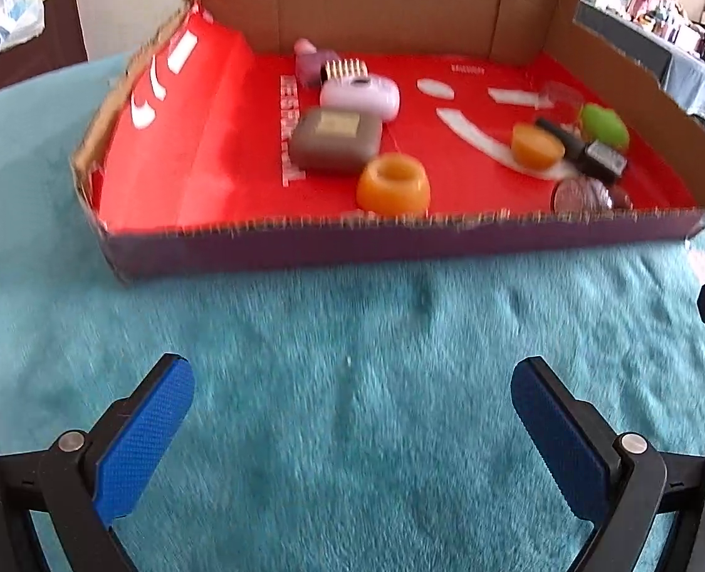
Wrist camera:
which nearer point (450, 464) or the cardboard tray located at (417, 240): point (450, 464)
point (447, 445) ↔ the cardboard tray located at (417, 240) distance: 7.8 centimeters
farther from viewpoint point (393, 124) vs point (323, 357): point (393, 124)
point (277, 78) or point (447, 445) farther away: point (277, 78)
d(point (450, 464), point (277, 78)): 29.1 centimeters
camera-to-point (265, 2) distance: 26.4 centimeters
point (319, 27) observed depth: 29.2 centimeters
